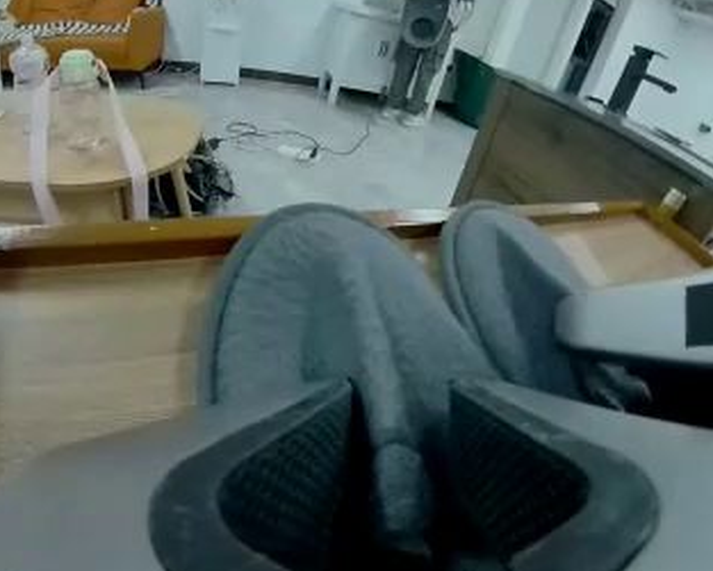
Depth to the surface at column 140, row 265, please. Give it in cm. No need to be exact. 14 cm
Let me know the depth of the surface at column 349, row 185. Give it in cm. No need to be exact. 157 cm
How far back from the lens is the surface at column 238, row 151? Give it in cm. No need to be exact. 157 cm
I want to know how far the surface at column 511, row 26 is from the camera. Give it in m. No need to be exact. 2.61 m
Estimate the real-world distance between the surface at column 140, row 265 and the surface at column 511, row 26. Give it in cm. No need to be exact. 392 cm
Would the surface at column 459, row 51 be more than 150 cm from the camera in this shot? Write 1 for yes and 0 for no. 1
